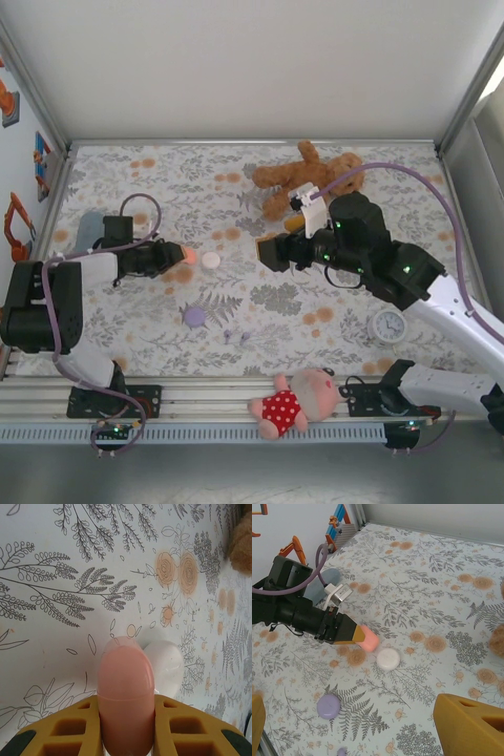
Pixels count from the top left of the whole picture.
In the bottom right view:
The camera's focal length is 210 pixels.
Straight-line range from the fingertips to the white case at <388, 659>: 345 mm.
